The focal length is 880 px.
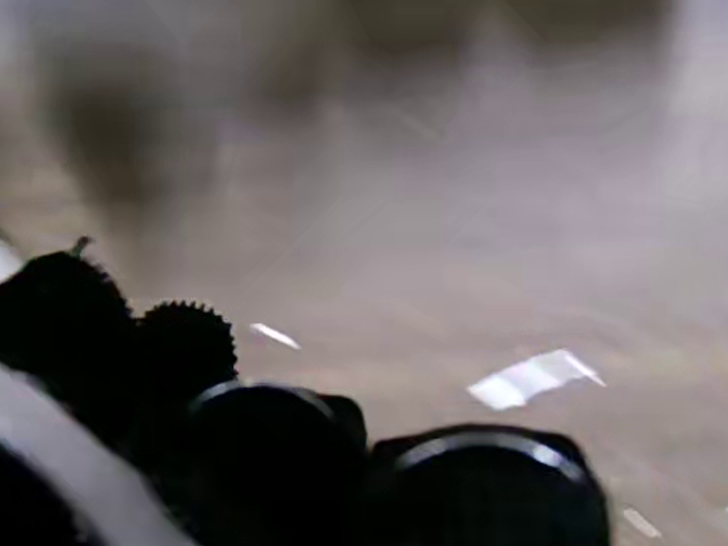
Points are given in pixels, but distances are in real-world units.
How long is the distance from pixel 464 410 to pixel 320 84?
90 mm

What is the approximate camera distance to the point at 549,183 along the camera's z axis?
6.06 inches

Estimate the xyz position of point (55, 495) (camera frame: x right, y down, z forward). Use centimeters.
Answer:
(-2.5, 1.8, 6.9)

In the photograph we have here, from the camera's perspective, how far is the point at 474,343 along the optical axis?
7.28 inches

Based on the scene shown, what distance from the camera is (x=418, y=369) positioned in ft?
0.632

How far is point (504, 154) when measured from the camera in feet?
0.496

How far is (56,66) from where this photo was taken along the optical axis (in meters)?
0.146

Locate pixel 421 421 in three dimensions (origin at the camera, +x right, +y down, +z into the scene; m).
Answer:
(0.013, 0.036, 0.206)

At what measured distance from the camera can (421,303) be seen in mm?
178

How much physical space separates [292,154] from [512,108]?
38 mm

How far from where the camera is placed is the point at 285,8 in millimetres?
135

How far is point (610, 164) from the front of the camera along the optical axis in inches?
5.93

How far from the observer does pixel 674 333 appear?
0.585 feet

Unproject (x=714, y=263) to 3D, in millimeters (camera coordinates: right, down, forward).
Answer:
(63, -1, 164)

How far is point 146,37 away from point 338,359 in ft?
0.269

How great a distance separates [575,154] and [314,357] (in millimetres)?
73

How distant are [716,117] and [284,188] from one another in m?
0.072

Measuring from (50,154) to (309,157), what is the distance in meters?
0.048
